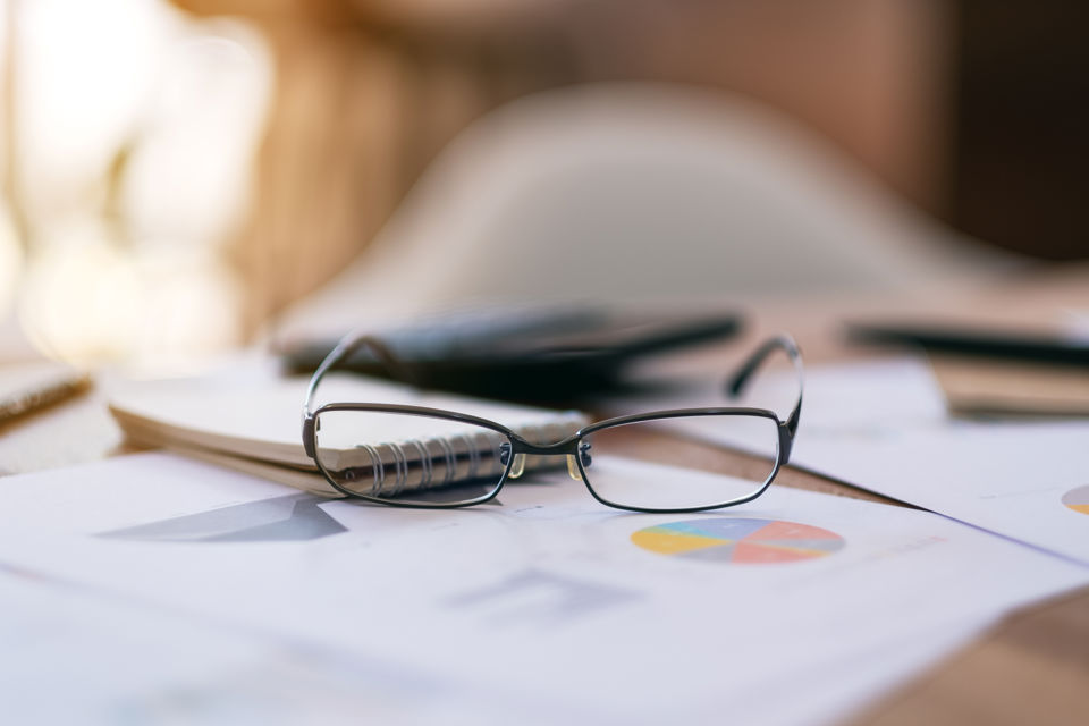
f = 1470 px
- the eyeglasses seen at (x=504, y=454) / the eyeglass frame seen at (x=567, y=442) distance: 0.7 inches
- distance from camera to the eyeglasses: 15.2 inches
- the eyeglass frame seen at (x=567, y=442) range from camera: 15.2 inches
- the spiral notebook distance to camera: 16.4 inches
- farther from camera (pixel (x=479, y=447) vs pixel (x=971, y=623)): pixel (x=479, y=447)
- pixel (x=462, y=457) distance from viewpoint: 15.1 inches
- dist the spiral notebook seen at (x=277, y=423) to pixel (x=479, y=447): 2.6 inches
